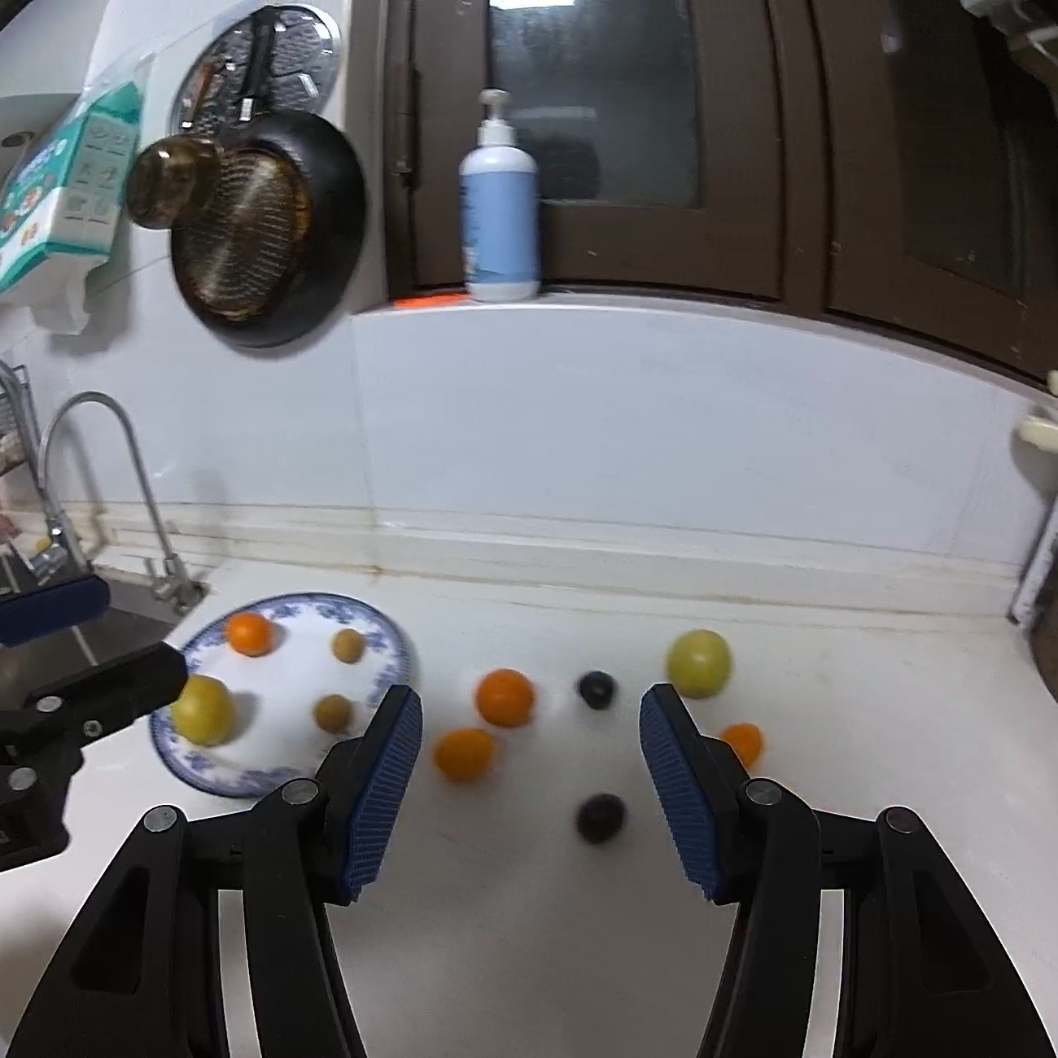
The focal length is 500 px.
- the small dark purple fruit at pixel (x=602, y=813) z distance from camera: 243 mm
- the small orange at pixel (x=503, y=699) grasp width: 38 mm
